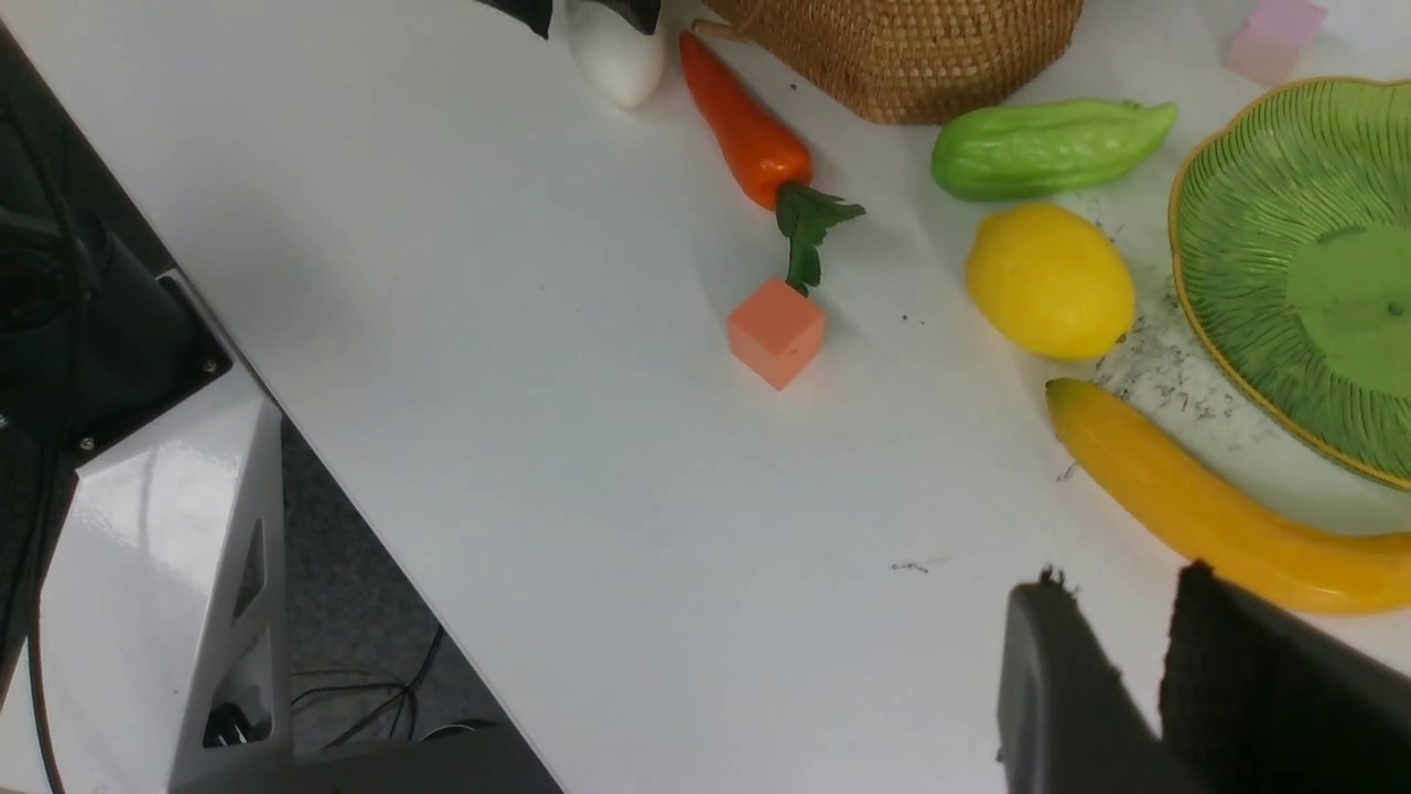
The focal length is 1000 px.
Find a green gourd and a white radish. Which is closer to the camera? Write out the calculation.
Green gourd: at (1016, 150), depth ≈ 53.4 cm
White radish: at (620, 56), depth ≈ 58.8 cm
Comparison: 53.4 < 58.8
Closer to the camera: green gourd
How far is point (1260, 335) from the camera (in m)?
0.512
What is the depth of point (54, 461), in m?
0.502
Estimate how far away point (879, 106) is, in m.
0.586
